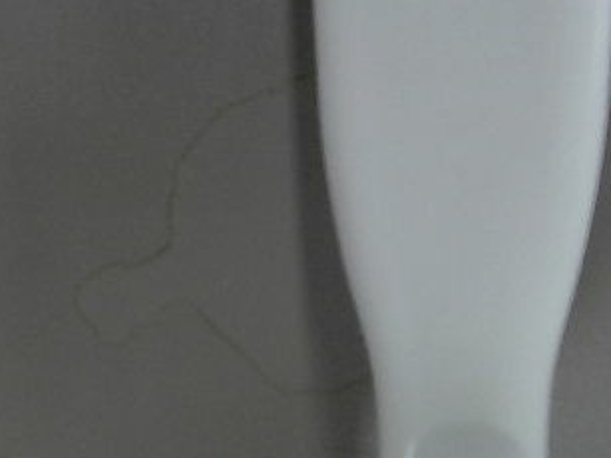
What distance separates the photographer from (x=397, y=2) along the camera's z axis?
142 millimetres

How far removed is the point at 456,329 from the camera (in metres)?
0.146

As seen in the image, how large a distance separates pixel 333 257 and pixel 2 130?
7.3 centimetres

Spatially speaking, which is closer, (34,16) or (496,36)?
(496,36)

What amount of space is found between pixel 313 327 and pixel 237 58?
60 millimetres

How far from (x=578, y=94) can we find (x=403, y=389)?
55mm

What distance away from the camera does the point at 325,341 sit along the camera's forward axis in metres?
0.203

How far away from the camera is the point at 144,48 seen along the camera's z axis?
18.8 centimetres

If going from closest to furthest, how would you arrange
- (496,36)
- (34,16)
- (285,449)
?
(496,36) → (34,16) → (285,449)

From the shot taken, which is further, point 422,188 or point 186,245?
point 186,245

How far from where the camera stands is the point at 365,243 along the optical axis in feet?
0.482

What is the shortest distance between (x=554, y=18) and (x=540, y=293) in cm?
4.4

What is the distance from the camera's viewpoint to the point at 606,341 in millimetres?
201

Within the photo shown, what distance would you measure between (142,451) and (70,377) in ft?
0.076

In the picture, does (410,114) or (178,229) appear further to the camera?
(178,229)

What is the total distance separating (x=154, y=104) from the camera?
191 millimetres

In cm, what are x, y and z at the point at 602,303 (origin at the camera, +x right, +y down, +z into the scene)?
(6.5, 1.6, 19.9)

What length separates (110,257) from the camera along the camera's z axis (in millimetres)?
199

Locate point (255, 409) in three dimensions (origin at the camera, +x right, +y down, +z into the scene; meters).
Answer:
(-0.011, 0.040, 0.207)

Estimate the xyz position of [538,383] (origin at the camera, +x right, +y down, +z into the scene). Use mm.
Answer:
(38, 25, 149)

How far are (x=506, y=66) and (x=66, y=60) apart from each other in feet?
0.305

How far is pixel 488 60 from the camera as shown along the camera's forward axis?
141mm

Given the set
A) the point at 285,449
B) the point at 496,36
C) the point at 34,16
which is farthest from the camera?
the point at 285,449
